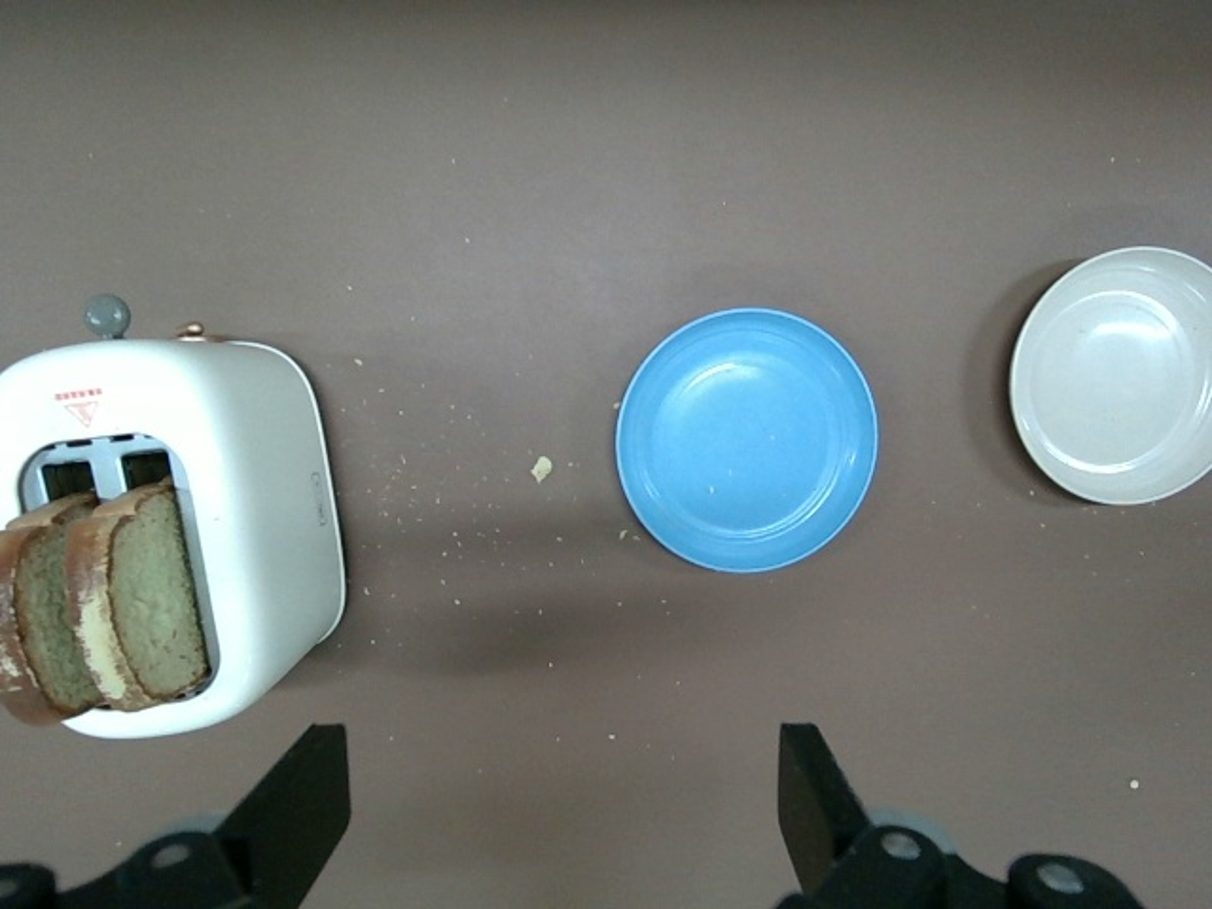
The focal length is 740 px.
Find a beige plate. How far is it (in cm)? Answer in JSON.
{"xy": [1122, 375], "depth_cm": 57.1}
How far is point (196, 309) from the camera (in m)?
0.533
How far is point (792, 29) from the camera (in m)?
0.535
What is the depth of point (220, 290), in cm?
53.2
